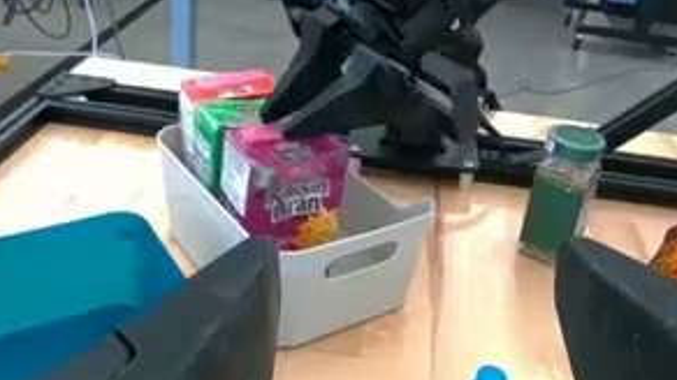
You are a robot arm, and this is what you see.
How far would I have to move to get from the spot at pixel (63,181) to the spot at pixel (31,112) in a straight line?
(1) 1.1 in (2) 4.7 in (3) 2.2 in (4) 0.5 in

2

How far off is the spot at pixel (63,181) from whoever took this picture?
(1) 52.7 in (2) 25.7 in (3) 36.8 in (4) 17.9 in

2

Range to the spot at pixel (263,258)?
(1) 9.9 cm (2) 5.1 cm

1

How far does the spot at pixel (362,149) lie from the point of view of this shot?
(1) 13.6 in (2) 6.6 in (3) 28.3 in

3

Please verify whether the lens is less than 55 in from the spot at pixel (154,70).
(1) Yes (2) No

1

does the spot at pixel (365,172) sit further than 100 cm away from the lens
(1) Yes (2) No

2

